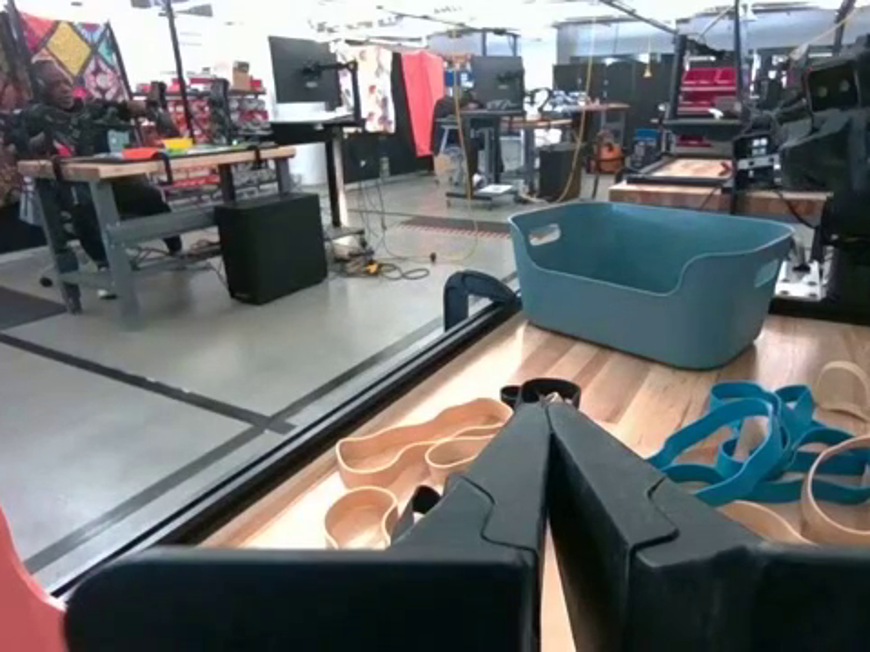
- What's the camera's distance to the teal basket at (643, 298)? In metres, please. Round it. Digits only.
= 0.58
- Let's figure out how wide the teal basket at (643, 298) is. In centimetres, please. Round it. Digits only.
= 26
